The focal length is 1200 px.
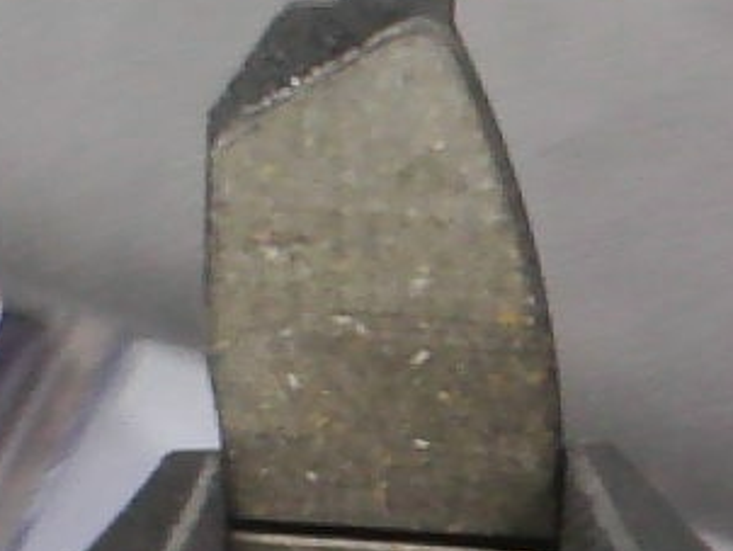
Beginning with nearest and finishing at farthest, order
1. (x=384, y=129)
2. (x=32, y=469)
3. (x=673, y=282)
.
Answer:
1. (x=384, y=129)
2. (x=673, y=282)
3. (x=32, y=469)

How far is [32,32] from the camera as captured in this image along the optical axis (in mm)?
429

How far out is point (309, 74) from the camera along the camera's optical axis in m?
0.108

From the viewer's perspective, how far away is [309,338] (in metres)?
0.113

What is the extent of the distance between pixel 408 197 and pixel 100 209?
30.3 centimetres

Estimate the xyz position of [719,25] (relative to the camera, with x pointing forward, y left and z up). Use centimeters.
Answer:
(38.6, -11.4, 8.1)

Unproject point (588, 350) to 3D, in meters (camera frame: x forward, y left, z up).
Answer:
(0.347, -0.064, -0.022)

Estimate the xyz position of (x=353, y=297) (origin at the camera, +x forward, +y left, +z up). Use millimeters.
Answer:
(112, 1, -2)

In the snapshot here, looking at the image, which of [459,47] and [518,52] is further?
[518,52]

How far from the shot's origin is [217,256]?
111mm

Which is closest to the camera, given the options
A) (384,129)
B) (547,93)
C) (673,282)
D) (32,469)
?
(384,129)

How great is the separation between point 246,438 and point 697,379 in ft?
0.812

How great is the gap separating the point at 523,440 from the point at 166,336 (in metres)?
0.279

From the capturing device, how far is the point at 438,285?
11.1 cm

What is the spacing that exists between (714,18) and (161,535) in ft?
1.093

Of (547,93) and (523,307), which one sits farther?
(547,93)

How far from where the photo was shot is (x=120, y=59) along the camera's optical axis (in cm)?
41.8

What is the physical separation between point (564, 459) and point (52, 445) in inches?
35.52

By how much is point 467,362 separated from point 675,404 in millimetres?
239

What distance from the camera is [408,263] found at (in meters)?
0.111

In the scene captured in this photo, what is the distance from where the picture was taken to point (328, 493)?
115mm

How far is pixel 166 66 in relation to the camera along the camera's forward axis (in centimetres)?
41.4

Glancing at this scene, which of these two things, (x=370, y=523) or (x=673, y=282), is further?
(x=673, y=282)
